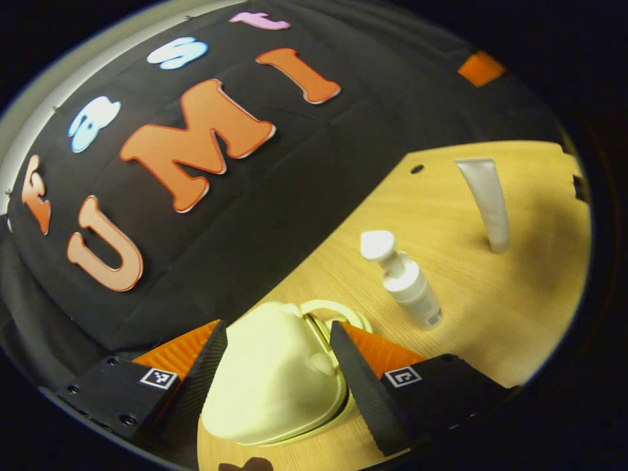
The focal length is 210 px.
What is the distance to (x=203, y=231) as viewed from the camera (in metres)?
0.558

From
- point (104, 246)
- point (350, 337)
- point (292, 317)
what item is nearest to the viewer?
point (350, 337)

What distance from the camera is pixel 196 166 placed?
0.488 meters

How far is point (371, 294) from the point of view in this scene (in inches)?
16.48

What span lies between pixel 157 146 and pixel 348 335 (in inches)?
25.74

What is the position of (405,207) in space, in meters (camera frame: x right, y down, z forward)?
(0.255, -0.088, 0.533)

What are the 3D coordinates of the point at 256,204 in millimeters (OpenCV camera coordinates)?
(-169, -106, 595)

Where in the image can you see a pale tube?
(487, 203)

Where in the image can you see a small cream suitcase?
(271, 379)

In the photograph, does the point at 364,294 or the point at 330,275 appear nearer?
the point at 364,294

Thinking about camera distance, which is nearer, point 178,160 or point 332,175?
point 178,160

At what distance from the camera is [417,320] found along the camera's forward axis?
24.7 cm

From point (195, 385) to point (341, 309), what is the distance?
24.8 cm

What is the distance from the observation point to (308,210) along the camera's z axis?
659mm

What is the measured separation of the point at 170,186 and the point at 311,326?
54.2cm

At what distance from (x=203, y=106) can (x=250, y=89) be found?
0.158m

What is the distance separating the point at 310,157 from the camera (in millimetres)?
621

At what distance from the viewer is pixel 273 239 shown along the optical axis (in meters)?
0.648

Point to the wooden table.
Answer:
(467, 307)

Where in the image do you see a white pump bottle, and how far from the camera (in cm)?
(405, 281), 21.0 cm

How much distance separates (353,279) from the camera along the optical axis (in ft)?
1.646
